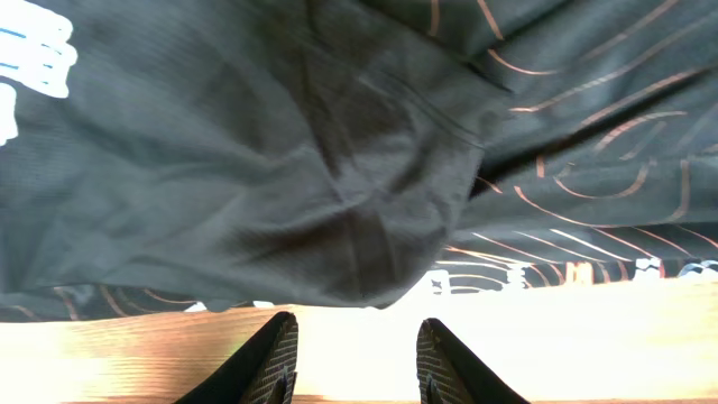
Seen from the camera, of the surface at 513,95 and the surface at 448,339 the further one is the surface at 513,95.
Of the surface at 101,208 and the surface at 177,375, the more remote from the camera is the surface at 177,375.
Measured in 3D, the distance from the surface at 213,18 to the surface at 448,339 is 12.2 centimetres.
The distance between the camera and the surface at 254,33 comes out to 12.2 centimetres.
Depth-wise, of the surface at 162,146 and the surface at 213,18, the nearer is the surface at 213,18.
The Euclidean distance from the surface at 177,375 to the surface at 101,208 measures 17.7 centimetres.
